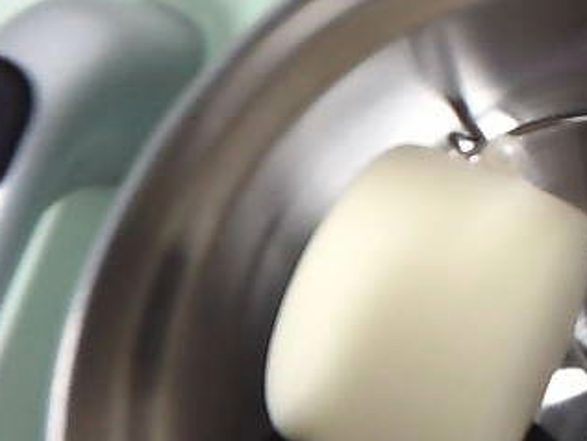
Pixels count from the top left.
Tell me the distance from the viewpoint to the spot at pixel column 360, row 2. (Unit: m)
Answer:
0.125 metres.
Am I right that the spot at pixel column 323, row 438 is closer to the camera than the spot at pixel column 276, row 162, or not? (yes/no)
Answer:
Yes.
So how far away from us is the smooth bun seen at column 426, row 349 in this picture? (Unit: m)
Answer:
0.101 metres.
